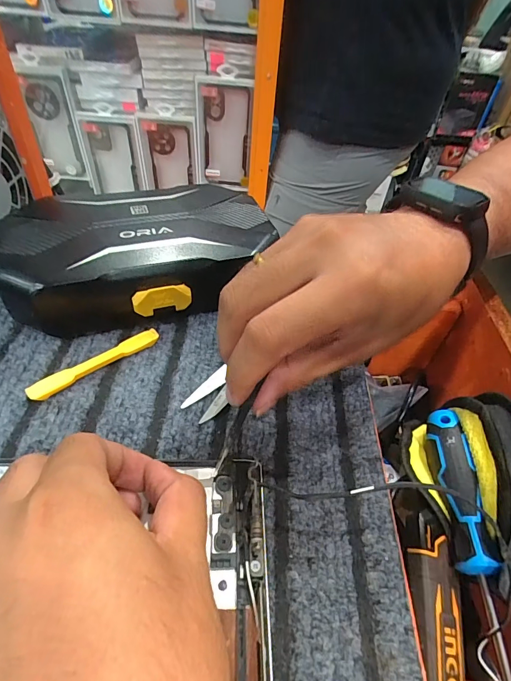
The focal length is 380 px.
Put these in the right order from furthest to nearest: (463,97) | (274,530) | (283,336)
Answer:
(463,97)
(274,530)
(283,336)

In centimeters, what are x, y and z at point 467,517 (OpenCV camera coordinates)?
(14.4, 12.0, 25.8)

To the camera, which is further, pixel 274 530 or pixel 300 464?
pixel 300 464

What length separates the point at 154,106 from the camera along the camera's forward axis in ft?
2.232

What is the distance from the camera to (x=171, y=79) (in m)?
0.650

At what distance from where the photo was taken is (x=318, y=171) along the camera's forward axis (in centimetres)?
68.9

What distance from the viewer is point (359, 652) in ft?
0.498

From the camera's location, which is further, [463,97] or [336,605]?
[463,97]

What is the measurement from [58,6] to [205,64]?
0.745ft

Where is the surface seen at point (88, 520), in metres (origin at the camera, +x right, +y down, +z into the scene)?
(-0.045, 0.049, 0.103)

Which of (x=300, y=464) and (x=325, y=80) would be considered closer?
(x=300, y=464)

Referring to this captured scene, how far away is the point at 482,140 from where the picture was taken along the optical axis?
1728 mm

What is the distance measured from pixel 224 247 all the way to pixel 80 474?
0.575ft

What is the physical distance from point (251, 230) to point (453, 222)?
13.1 cm

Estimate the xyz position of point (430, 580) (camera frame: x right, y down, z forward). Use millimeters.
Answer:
(113, 156, 247)

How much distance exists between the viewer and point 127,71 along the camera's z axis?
646 mm

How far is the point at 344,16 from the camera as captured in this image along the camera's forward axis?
426 mm

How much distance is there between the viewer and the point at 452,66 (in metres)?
0.651

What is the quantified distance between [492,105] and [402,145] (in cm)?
145.5

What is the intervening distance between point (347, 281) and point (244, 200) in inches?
7.06

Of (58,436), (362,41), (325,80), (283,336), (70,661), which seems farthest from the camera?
(325,80)

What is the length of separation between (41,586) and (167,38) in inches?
29.38

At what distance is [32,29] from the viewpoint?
0.608 metres
